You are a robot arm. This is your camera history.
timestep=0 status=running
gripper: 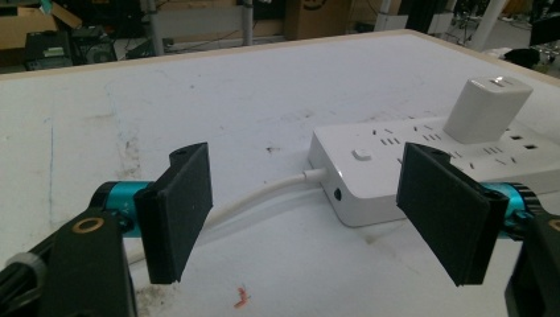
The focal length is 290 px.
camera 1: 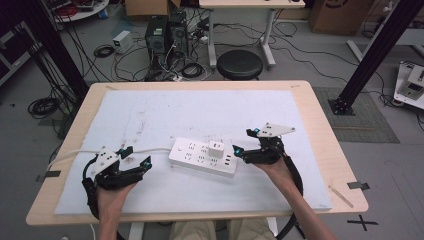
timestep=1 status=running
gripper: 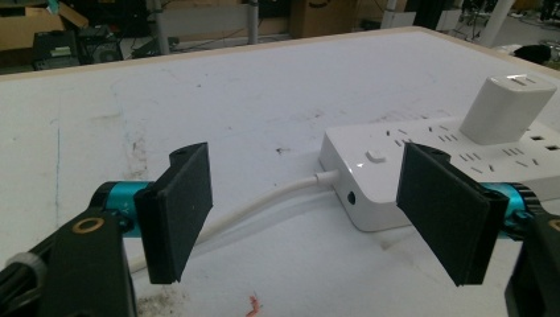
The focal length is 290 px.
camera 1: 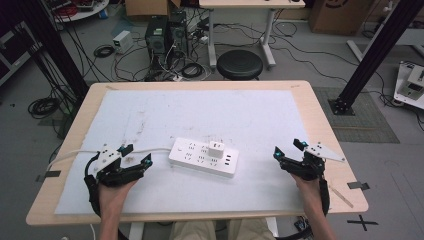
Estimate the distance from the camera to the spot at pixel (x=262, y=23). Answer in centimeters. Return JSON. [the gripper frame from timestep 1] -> {"result_cm": 270.8}
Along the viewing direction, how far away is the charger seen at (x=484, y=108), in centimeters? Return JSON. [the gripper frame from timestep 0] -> {"result_cm": 22.4}
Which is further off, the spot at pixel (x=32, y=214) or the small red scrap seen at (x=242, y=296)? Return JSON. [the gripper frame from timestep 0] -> {"result": "spot at pixel (x=32, y=214)"}
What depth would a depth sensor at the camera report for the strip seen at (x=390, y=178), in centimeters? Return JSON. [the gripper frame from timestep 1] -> {"result_cm": 19.5}
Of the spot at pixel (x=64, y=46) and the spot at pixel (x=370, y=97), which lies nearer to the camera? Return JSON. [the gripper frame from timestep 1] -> {"result": "spot at pixel (x=370, y=97)"}
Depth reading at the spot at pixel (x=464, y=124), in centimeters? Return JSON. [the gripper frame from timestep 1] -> {"result_cm": 24.4}
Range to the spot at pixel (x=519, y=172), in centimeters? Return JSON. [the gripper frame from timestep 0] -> {"result_cm": 21.9}
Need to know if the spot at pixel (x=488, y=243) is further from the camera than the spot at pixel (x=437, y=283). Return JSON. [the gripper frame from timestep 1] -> {"result": false}
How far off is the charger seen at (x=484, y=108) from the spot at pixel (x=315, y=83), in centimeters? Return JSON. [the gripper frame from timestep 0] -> {"result_cm": 20.9}
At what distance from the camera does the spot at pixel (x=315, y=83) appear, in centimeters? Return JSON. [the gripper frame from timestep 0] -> {"result_cm": 38.9}
